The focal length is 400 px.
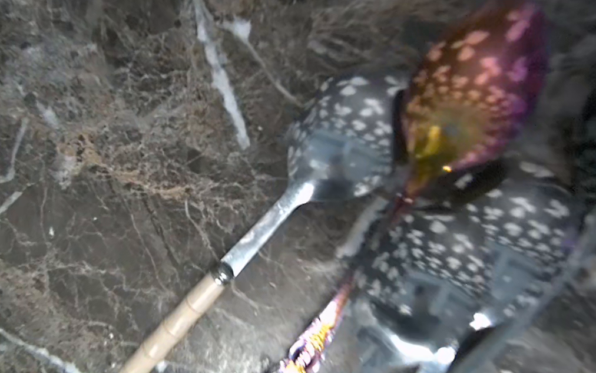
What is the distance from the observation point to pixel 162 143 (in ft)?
0.547

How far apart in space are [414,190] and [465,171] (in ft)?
0.051

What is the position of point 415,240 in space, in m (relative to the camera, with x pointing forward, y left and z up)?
(0.150, -0.040, -0.019)

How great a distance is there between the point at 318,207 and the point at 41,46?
14.6cm

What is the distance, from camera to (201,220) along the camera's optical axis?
165mm

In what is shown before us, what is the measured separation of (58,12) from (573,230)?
216 millimetres

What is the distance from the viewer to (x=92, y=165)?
0.568ft

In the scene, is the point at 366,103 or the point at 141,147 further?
the point at 141,147

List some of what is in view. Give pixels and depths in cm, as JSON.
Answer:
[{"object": "iridescent spoon", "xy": [473, 83], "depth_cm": 13.5}, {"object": "wooden-handled spoon", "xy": [185, 310], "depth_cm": 15.8}]

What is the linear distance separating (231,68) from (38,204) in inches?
4.55

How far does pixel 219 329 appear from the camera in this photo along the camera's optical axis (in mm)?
165

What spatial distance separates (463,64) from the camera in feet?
0.451

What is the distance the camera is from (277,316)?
0.525 ft

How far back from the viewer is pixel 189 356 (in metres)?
0.168

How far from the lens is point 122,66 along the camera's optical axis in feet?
0.554

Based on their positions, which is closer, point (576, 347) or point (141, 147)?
point (576, 347)

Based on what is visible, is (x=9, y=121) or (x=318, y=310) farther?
(x=9, y=121)

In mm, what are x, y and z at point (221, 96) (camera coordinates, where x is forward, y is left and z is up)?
(162, 32, 33)
